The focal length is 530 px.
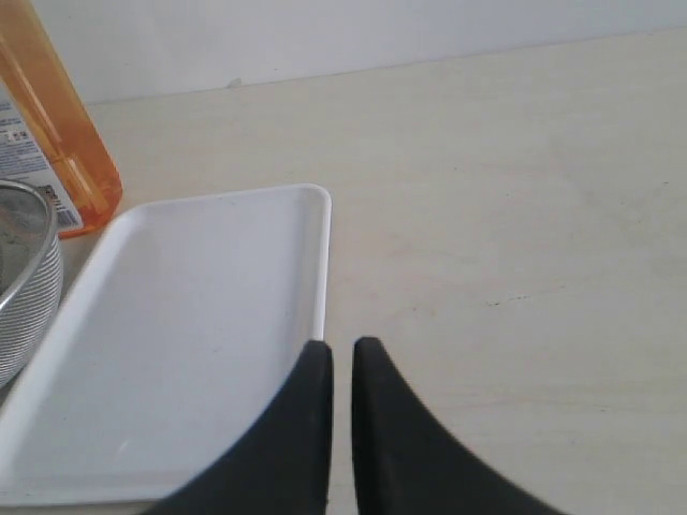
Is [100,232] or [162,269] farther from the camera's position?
[100,232]

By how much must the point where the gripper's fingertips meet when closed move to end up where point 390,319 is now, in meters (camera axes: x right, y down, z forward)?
(0.032, 0.022, 0.224)

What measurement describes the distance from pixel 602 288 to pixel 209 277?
27.5cm

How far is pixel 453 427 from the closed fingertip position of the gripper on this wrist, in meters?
0.18

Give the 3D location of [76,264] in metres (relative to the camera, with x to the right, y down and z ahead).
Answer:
(-0.225, 0.024, 0.452)

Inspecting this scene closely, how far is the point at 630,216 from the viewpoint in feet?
1.25

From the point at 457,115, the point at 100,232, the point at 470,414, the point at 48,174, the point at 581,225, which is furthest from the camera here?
the point at 457,115

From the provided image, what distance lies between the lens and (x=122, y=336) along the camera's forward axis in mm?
375

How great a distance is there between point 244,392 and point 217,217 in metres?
0.19

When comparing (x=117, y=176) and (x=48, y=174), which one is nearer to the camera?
(x=48, y=174)

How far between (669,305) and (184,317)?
0.31 meters

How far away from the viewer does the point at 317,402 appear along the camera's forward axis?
8.8 centimetres

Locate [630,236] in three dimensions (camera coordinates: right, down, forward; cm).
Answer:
(19.7, 0.0, 36.4)

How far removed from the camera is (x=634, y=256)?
349 millimetres

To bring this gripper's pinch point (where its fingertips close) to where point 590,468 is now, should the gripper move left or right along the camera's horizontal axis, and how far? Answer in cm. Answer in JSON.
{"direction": "right", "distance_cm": 11.8}

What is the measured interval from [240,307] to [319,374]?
0.29 meters

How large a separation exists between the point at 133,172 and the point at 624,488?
513mm

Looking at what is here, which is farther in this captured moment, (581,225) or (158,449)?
(581,225)

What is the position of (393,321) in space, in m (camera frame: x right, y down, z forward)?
(0.033, 0.055, 0.342)

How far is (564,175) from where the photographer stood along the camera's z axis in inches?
16.95

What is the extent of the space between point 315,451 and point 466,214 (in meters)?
0.36

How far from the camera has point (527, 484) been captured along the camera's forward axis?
0.823 ft

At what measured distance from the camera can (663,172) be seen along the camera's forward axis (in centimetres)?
41.1

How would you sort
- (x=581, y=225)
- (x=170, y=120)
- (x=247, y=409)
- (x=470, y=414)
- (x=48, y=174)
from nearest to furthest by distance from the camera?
(x=470, y=414) < (x=247, y=409) < (x=581, y=225) < (x=48, y=174) < (x=170, y=120)

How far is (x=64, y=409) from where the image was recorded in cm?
33.4

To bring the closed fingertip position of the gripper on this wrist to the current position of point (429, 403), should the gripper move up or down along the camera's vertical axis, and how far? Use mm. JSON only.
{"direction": "down", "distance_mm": 60}

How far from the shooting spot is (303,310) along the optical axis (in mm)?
361
